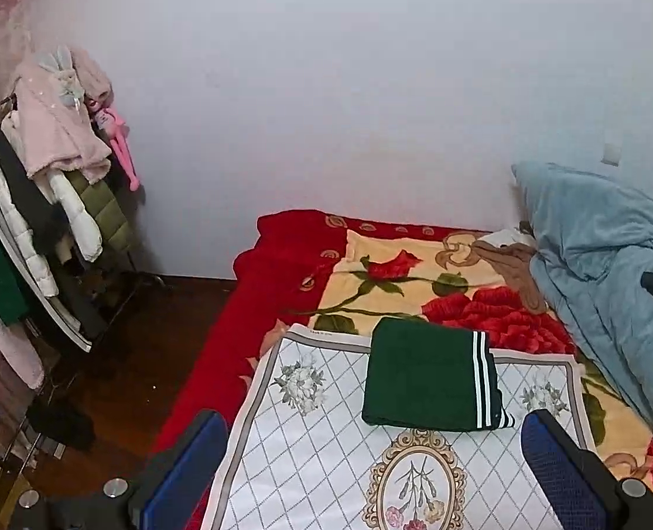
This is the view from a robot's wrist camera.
Measured from the camera, the green garment at (431, 384) is 781 millimetres away.
Looking through the camera, the spot at pixel (213, 351) is about 927 millimetres away.
Between the spot at pixel (259, 96) and the white mat at (311, 495), the object deeper in the scene is the spot at pixel (259, 96).
Taking depth into account, the green garment at (431, 384) and the white mat at (311, 495) are 380 millimetres apart.
